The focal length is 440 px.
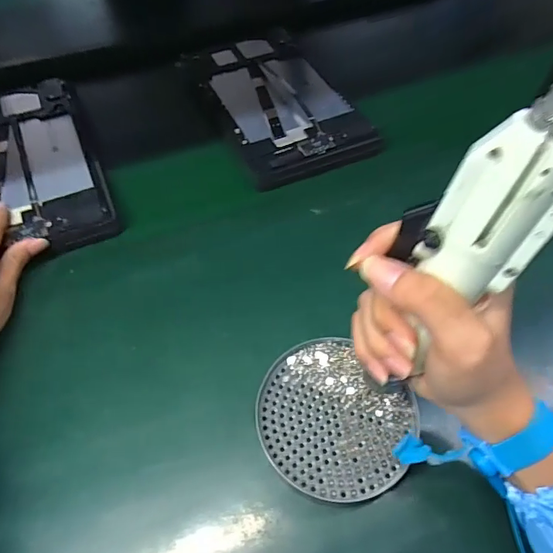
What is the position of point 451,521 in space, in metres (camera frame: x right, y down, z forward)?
(0.117, 0.163, 0.295)

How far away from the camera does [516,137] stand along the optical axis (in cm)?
15.8

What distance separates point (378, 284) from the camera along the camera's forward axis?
0.685ft

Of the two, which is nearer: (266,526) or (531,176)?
(531,176)

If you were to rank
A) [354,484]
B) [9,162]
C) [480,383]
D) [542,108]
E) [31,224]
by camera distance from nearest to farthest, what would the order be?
[542,108]
[480,383]
[354,484]
[31,224]
[9,162]

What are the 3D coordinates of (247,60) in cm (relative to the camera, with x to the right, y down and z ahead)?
(-3.7, -27.5, 56.2)

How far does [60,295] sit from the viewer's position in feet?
1.26

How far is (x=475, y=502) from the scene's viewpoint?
303mm

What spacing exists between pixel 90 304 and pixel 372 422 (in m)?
0.25

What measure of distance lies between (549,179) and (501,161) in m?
0.02

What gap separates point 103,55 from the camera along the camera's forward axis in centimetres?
81.6

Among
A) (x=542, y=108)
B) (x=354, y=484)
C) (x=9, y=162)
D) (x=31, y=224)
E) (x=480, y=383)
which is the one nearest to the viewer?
(x=542, y=108)

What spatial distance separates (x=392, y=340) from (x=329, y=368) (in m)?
0.12

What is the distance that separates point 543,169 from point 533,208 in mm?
16

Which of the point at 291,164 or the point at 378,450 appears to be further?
the point at 291,164

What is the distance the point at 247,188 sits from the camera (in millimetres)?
457

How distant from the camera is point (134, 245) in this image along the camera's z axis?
0.42m

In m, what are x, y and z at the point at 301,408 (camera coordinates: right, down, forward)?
(0.018, 0.097, 0.324)

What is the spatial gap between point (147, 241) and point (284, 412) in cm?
21.1

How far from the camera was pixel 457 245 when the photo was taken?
187mm

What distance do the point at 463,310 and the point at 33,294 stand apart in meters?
0.35

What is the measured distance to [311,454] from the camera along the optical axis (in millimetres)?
306

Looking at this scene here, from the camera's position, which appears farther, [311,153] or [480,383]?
[311,153]
